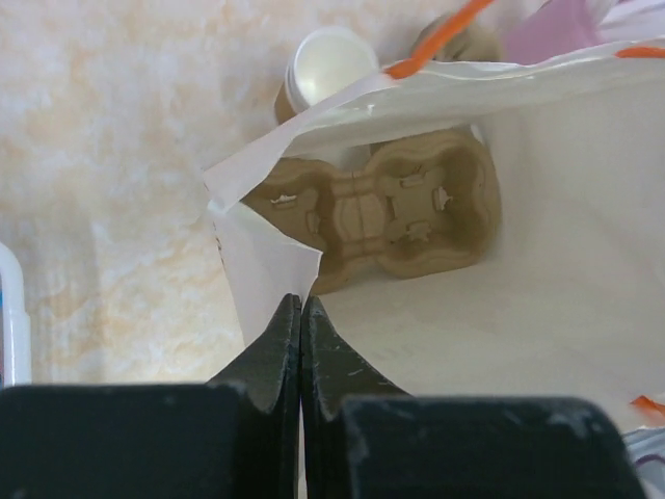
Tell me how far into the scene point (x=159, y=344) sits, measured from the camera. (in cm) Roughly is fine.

Somewhere near 45 centimetres.

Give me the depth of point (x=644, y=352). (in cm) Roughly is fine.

The camera is 21 centimetres from point (x=644, y=352).

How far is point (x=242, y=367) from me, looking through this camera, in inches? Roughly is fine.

Close to 3 inches.

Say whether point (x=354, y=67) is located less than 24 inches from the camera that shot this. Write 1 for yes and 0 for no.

1

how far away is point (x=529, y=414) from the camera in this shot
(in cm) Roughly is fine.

3 centimetres or so.

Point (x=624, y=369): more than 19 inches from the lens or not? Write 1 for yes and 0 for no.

0

